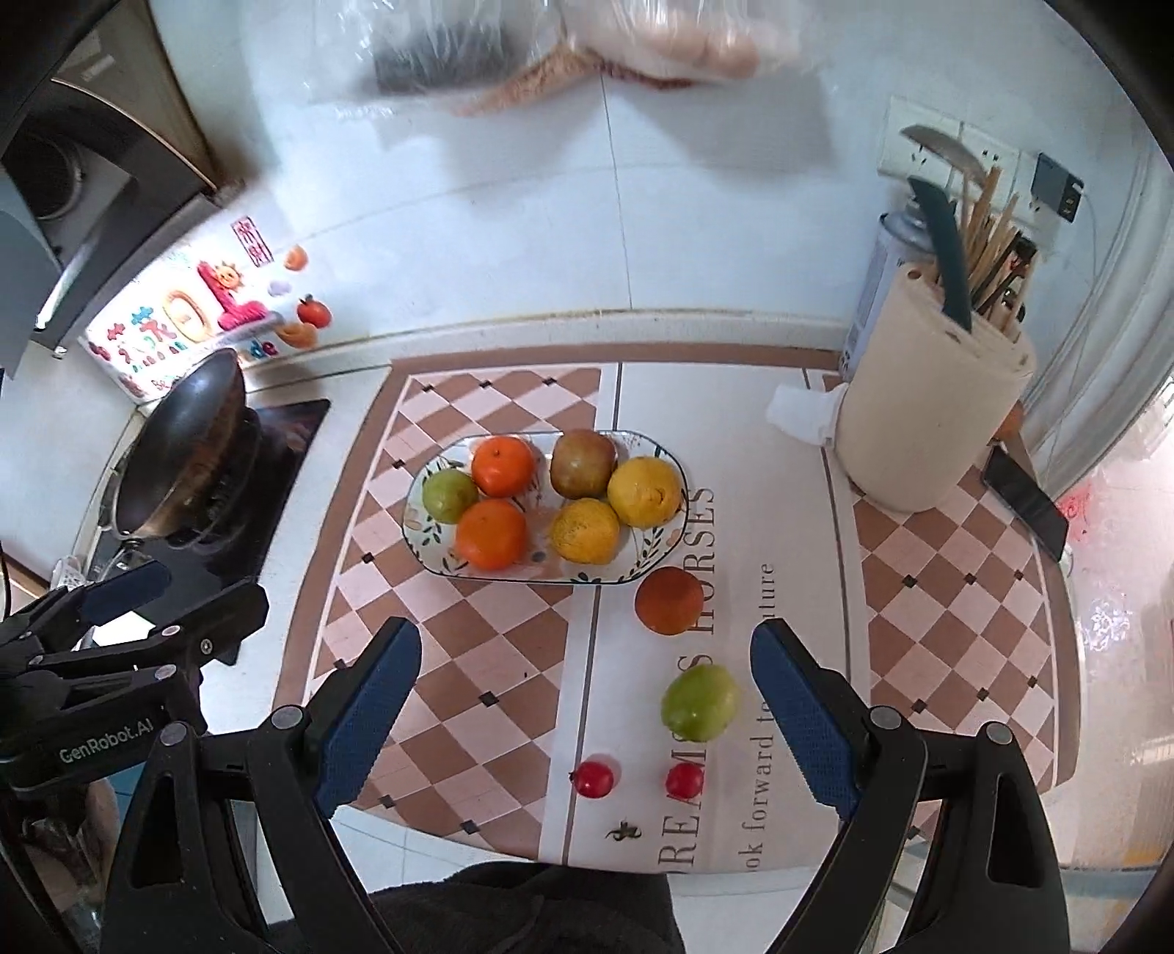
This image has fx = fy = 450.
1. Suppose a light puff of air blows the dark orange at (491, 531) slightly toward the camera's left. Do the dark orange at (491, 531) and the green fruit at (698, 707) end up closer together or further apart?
further apart
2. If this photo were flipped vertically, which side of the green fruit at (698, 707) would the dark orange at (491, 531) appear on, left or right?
left
